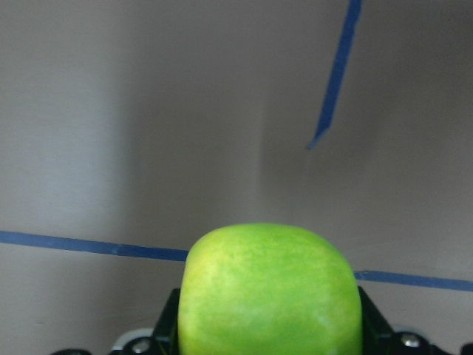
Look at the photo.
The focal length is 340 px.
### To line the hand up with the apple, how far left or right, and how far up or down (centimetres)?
0.0cm right and 1.4cm up to line up with the apple.

